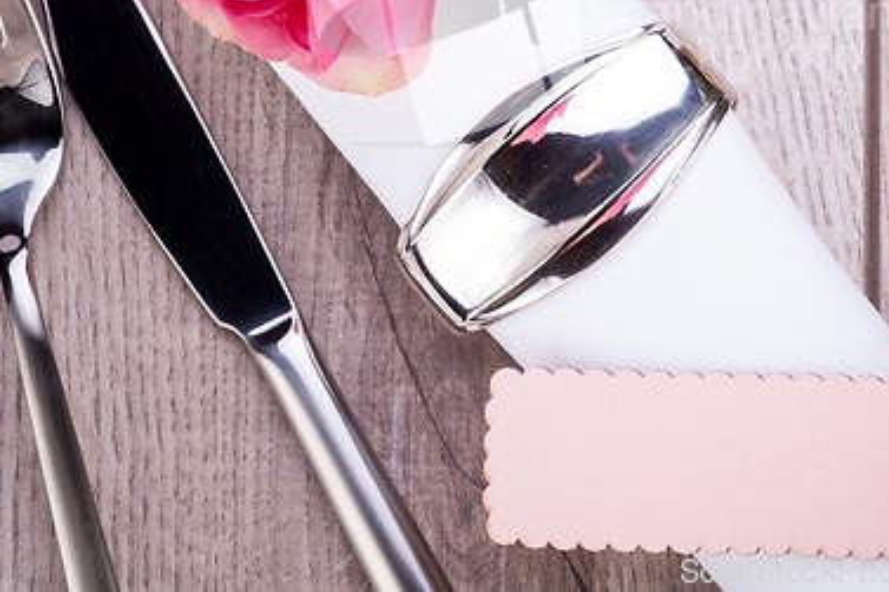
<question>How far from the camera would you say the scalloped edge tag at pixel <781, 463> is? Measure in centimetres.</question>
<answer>38.6 cm</answer>
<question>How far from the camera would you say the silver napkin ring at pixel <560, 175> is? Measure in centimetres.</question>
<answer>38.8 cm</answer>
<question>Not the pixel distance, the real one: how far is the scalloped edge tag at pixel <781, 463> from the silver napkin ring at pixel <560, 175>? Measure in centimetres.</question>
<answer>5.9 cm</answer>
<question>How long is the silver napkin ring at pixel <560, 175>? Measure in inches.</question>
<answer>2.3 in</answer>
